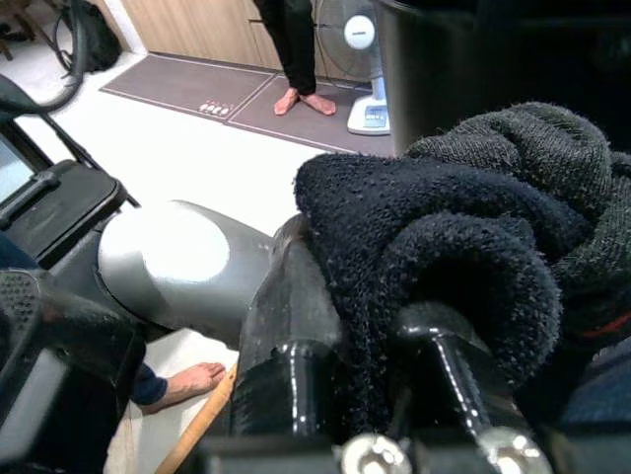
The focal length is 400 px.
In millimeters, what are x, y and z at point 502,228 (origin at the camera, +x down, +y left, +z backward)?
(-1, -31, -67)

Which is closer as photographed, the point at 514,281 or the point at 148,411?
the point at 514,281

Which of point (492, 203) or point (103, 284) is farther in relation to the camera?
point (103, 284)

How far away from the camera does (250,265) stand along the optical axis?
0.252 m

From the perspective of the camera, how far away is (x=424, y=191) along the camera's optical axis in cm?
6.5

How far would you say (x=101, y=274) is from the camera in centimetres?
23.5

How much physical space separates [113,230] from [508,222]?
233mm

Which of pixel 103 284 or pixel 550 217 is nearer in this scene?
pixel 550 217

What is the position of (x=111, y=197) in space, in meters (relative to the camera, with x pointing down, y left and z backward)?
(-0.080, 0.461, -0.893)

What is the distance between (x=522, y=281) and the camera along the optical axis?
0.061 meters

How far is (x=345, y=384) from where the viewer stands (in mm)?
59

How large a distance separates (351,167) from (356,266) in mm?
22

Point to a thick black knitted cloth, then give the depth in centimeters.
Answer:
[463,238], 5.9 centimeters

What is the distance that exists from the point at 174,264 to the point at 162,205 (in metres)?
0.043

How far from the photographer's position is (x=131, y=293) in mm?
237

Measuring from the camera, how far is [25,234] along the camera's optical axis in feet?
2.884

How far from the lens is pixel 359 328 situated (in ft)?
0.198

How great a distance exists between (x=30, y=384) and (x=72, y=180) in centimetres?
98.1
